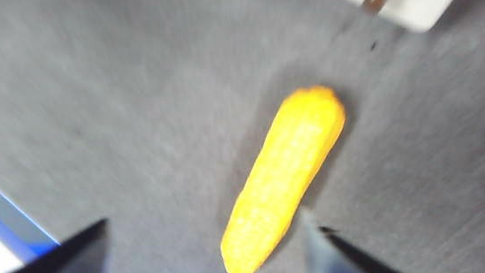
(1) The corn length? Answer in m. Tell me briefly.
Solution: The length of the corn is about 0.136 metres.
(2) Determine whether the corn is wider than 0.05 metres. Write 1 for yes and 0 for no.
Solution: 0
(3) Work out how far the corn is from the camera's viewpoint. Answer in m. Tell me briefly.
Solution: The corn is at a depth of 0.247 metres.
